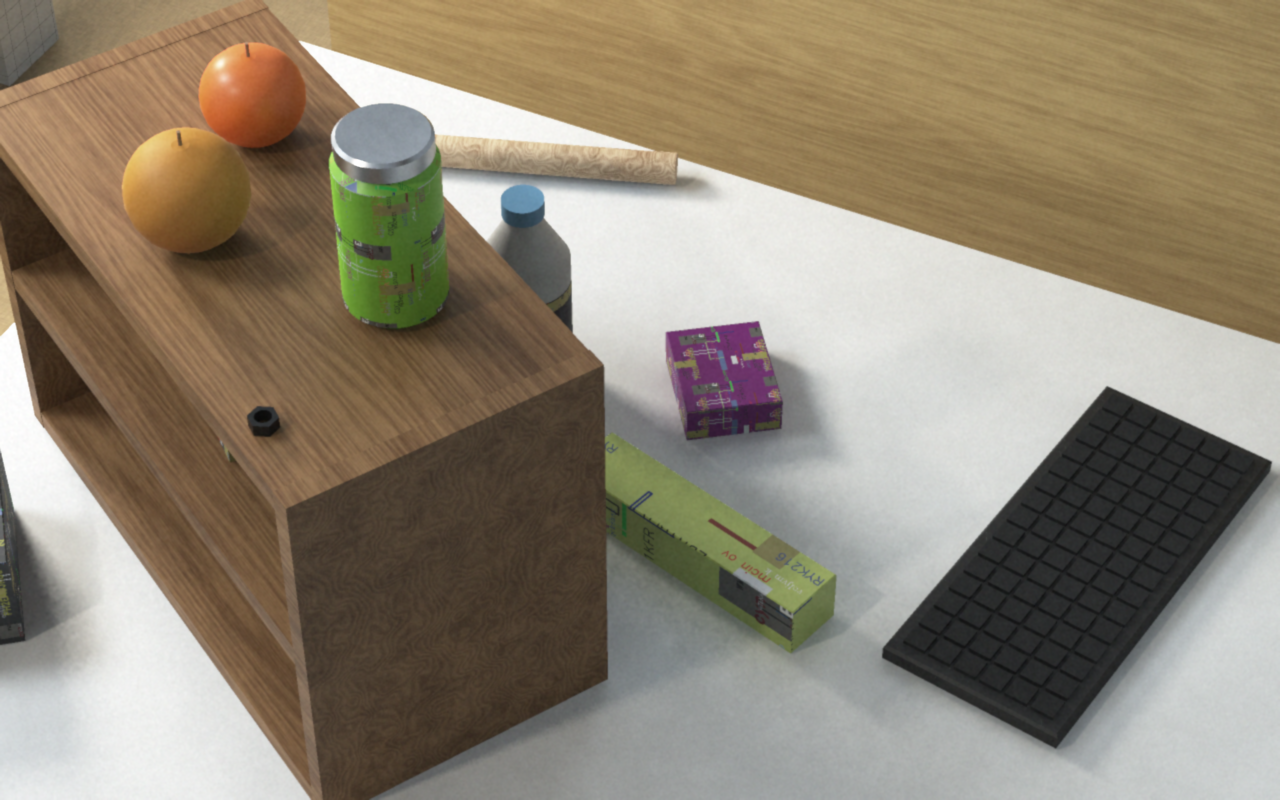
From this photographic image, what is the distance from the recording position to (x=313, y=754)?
1.72 metres

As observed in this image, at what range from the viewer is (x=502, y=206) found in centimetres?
190.8

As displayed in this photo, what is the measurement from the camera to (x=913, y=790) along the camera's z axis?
177.2 cm

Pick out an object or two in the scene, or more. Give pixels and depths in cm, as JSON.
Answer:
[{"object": "box", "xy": [723, 380], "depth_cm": 199.6}]

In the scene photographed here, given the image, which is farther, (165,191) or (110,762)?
(110,762)

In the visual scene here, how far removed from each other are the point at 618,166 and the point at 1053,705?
0.60 metres

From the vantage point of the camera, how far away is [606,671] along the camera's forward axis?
72.08 inches

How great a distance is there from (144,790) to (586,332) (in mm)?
500

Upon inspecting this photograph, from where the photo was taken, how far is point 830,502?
1.95 m

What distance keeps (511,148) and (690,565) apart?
0.45m

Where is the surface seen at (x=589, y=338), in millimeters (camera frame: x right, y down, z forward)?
(-37, -45, 2068)

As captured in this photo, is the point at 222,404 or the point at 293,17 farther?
the point at 293,17

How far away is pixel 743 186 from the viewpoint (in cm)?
219.1

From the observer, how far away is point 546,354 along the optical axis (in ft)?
5.40

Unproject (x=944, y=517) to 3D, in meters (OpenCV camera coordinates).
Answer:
(0.209, 0.081, 1.940)

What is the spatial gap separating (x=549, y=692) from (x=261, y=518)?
22.1cm

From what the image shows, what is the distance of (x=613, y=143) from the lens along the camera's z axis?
222.9cm

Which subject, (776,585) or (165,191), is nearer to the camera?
(165,191)
